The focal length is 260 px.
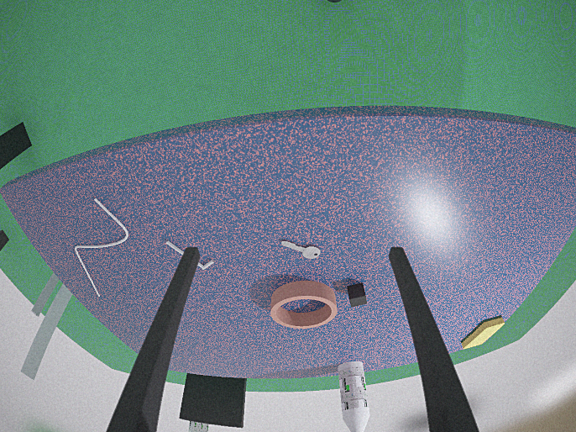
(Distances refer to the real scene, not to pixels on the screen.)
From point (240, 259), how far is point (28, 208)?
1.154 ft

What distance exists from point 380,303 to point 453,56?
110.7 cm

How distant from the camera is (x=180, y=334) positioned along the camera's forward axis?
1.461 feet

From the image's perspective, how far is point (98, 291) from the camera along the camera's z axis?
1.212 feet

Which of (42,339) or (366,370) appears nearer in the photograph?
(366,370)

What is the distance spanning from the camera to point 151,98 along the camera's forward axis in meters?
0.947

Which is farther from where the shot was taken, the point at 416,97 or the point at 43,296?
the point at 43,296

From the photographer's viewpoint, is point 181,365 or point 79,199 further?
point 181,365

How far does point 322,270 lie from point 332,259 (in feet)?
0.075

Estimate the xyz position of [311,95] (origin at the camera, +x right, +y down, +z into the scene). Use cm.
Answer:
(9.8, -49.2, 96.7)

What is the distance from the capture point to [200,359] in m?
0.536

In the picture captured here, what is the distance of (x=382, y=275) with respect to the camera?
1.053 ft

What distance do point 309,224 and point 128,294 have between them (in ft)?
1.101

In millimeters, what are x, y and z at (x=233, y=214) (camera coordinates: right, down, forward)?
(-56, -1, 258)

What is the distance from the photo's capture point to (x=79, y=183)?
0.754 ft

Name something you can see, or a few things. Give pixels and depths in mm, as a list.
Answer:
- bottle (353, 397): 460 mm
- block (357, 294): 317 mm
- sponge (483, 332): 447 mm
- hex key (180, 251): 288 mm

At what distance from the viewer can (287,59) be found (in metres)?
0.873

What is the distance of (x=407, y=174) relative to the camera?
227 millimetres
